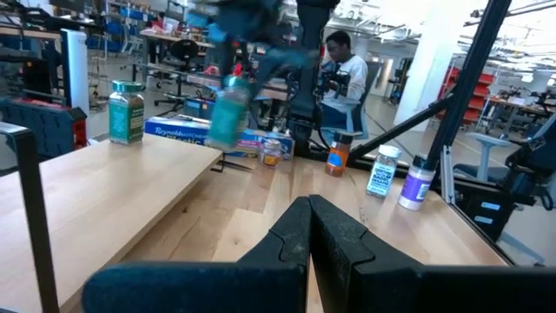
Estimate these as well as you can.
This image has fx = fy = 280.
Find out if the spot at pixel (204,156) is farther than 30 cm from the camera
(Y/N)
Y.

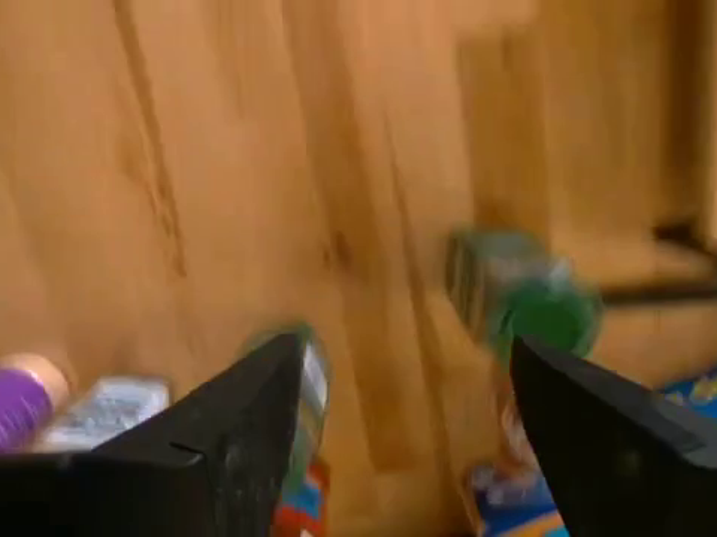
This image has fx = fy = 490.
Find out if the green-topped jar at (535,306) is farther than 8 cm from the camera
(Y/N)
Y.

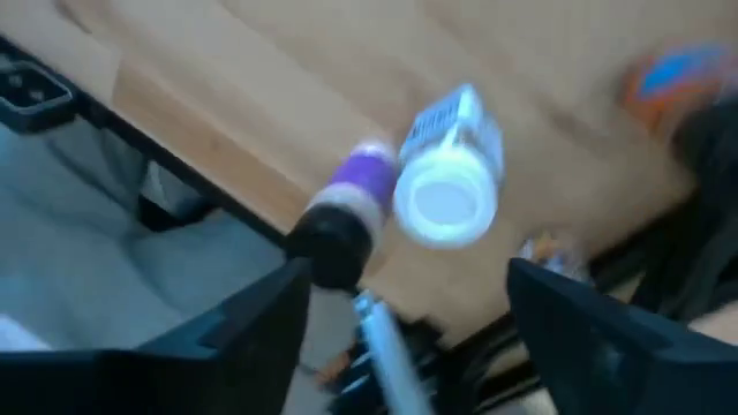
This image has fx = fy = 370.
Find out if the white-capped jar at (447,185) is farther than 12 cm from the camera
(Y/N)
Y.

